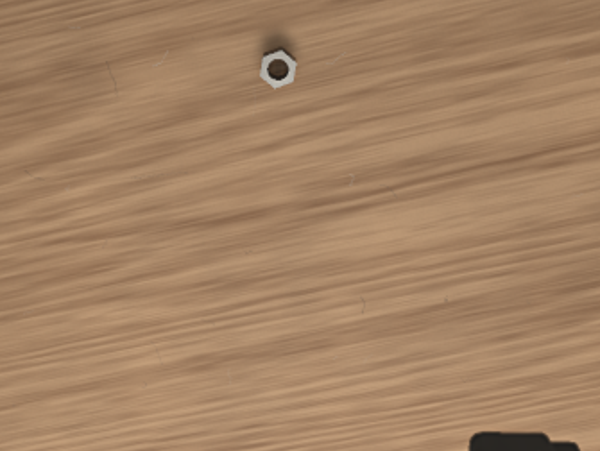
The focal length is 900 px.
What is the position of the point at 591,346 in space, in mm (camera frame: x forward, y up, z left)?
(404, -54, -131)

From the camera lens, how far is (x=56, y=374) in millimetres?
408

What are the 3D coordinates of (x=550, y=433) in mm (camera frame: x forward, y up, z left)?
(424, -99, -119)

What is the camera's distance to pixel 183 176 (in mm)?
368

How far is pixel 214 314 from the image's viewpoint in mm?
395

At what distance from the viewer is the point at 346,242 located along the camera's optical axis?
38.1 cm

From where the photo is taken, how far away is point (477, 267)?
0.39 metres

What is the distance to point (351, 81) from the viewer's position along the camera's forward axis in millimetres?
352

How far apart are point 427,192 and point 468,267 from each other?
1.59 inches

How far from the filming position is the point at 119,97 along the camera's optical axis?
0.35 meters

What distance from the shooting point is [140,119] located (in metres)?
0.36

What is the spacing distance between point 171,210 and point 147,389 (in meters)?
0.09

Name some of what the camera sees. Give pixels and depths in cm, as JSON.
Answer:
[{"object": "nut", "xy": [283, 77], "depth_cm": 34.6}]
